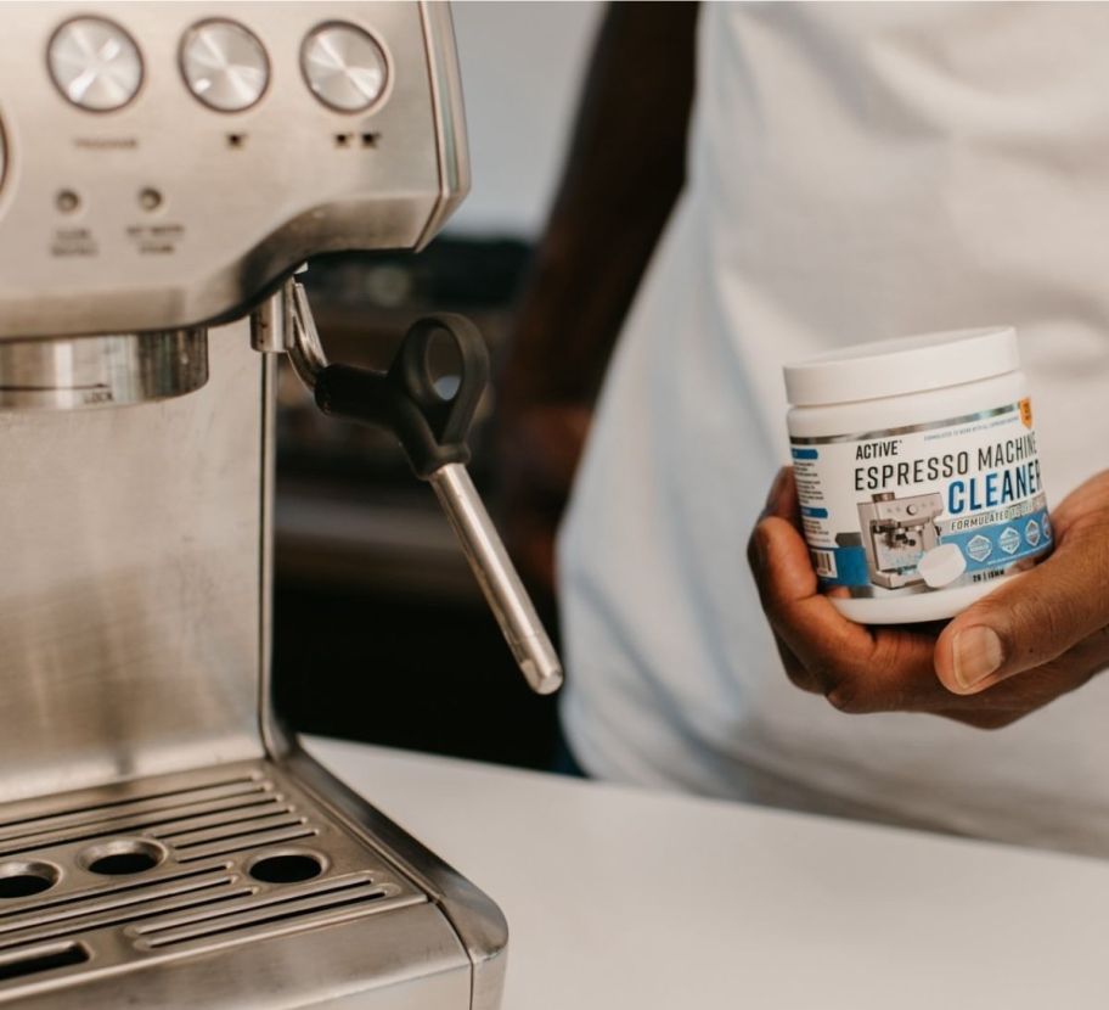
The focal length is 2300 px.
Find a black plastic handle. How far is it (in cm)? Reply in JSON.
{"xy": [415, 393], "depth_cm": 63.9}
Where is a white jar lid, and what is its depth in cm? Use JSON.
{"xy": [901, 365], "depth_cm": 66.7}
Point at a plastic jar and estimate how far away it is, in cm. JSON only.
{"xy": [916, 472], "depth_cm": 66.7}
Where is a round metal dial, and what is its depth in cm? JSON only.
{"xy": [95, 63], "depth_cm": 58.2}
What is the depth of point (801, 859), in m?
0.795
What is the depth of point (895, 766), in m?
0.878
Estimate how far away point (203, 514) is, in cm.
73.9
